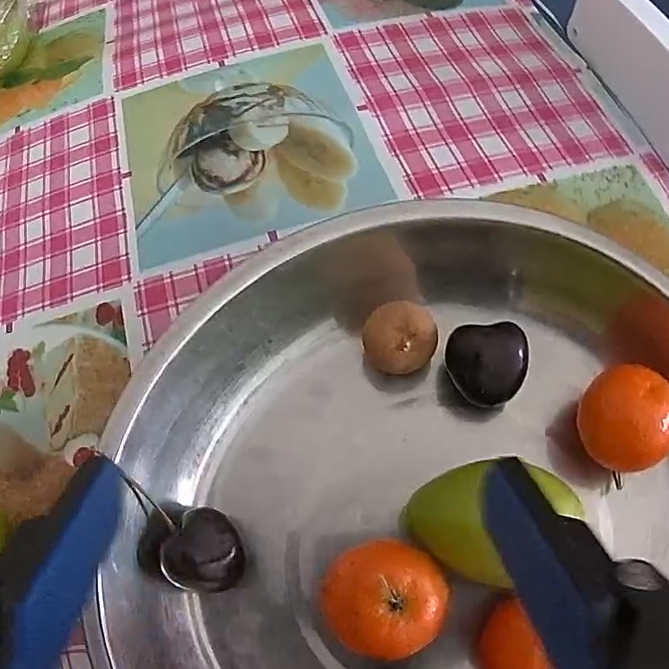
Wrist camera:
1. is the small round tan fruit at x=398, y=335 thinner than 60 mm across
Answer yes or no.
Yes
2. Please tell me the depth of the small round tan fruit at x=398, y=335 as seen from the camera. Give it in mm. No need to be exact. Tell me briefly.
About 179 mm from the camera.
